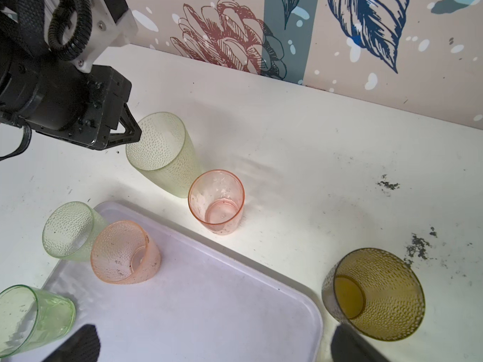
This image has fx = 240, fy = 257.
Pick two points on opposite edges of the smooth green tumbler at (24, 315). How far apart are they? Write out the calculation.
Actual size ≈ 7.6 cm
Opposite edges: (16, 285), (34, 347)
Apparent size = √((34 - 16)² + (347 - 285)²) = 65 px
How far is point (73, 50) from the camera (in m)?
0.179
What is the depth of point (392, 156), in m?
0.372
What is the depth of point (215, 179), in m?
0.333
